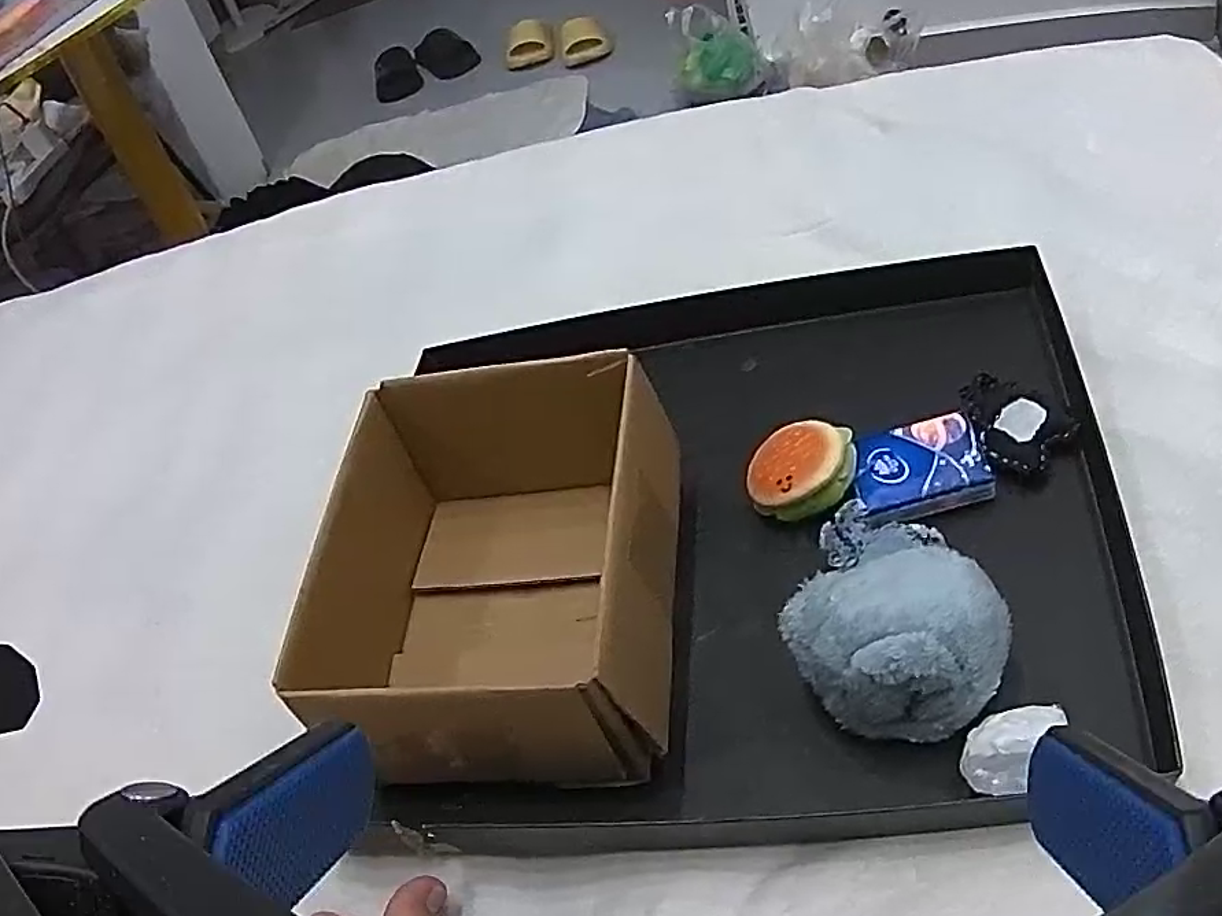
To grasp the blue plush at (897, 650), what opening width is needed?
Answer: Roughly 9.6 centimetres.
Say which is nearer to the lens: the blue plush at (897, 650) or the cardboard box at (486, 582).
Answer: The blue plush.
